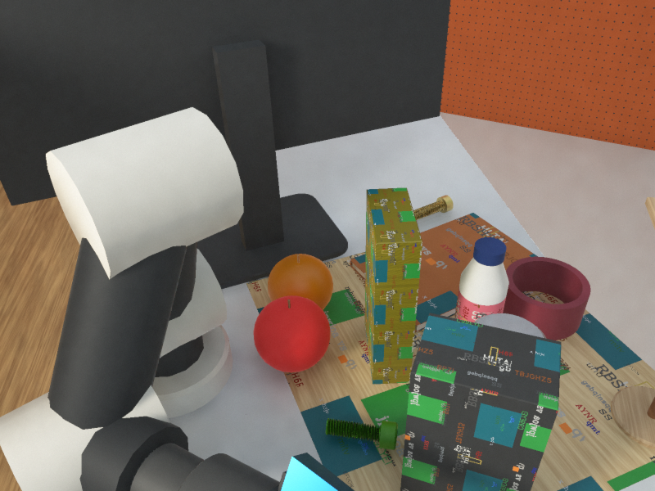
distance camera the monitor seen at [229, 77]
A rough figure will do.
620 millimeters
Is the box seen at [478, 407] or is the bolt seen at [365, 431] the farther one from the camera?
the bolt
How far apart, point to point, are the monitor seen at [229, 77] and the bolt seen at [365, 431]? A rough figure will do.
404 millimeters
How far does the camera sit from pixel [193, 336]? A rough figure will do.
538 millimeters
